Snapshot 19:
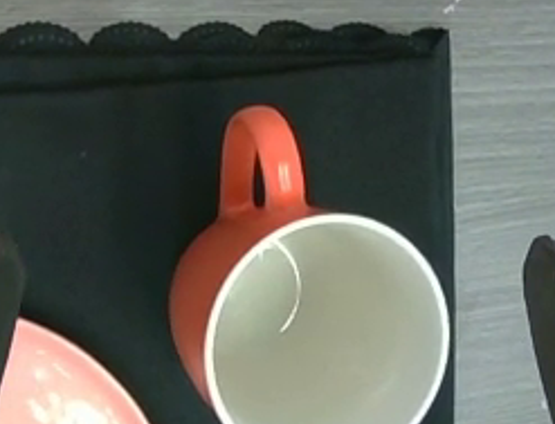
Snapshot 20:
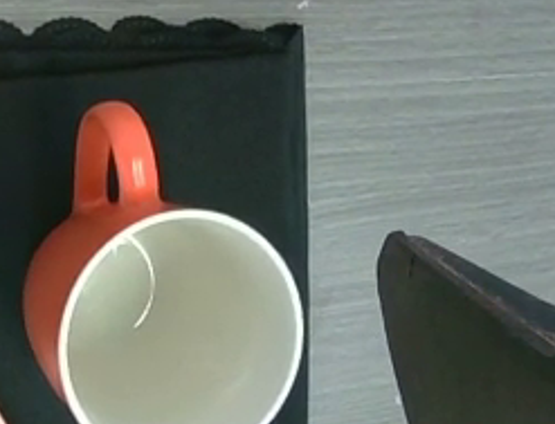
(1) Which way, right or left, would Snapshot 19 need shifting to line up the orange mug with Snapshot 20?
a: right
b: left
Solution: b: left
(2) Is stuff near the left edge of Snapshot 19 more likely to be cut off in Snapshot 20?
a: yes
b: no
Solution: a: yes
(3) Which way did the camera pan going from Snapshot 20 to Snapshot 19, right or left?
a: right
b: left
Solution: b: left
